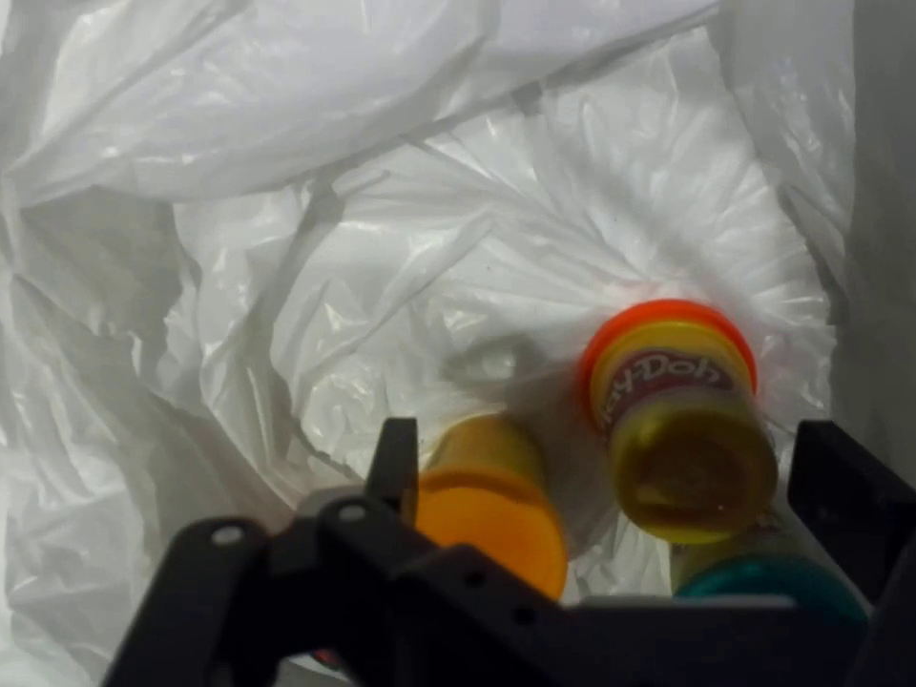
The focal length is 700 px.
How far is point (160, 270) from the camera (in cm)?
20.5
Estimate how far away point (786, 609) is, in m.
0.096
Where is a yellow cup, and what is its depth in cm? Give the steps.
Location: (665, 365)
Edge pixels: (640, 305), (725, 538)
Size in pixels = √((725 − 640)² + (538 − 305)²) = 248 px
Physical size ≈ 6.7 cm
Depth = focal length × physical size / size in pixels = 700 × 6.7 / 248 = 18.9 cm
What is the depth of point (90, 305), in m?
0.189
